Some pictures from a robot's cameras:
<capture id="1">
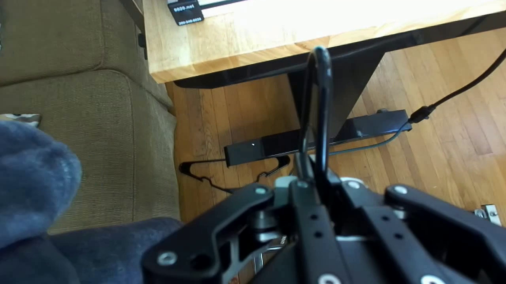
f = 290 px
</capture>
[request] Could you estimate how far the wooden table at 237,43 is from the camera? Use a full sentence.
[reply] The camera sees the wooden table at 237,43 at a depth of 14.8 in.
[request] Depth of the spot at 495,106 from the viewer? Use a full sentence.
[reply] Along the camera's viewing axis, the spot at 495,106 is 41.5 in out.
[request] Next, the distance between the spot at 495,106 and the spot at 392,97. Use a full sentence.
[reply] The straight-line distance between the spot at 495,106 and the spot at 392,97 is 14.1 in.
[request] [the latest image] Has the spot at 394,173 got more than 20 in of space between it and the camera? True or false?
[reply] true
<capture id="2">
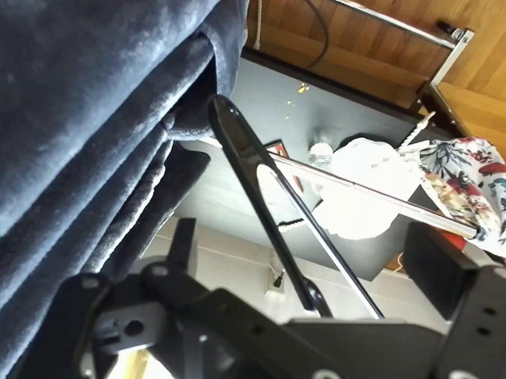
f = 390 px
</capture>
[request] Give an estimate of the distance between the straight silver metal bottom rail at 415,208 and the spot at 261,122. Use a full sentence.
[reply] The spot at 261,122 lies at a distance from the straight silver metal bottom rail at 415,208 of about 19.4 in.
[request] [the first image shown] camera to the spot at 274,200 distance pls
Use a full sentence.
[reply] The spot at 274,200 has a depth from the camera of 4.7 in.
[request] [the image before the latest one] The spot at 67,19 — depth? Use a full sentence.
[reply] The spot at 67,19 appears at a camera distance of 29.8 in.
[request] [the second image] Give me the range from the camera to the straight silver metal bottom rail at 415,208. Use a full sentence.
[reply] The distance from the camera to the straight silver metal bottom rail at 415,208 is 24.3 in.
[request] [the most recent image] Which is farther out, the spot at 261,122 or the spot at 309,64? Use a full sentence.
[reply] Out of the spot at 261,122 and the spot at 309,64, the one further from the camera is the spot at 309,64.
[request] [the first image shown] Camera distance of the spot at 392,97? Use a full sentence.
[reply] Measured from the camera, the spot at 392,97 is 43.2 in away.
